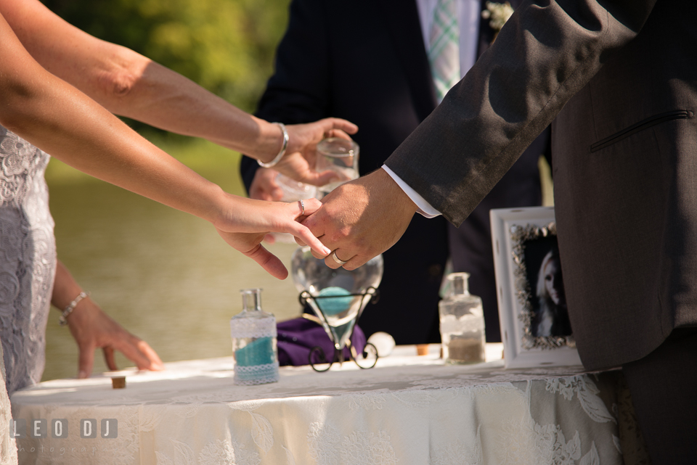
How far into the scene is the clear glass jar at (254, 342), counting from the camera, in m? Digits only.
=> 1.226
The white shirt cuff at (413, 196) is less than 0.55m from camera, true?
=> No.
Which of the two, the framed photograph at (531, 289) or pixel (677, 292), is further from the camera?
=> framed photograph at (531, 289)
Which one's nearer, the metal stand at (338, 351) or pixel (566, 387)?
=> pixel (566, 387)
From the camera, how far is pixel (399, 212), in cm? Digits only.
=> 116.8
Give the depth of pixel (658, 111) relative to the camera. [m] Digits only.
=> 1.056
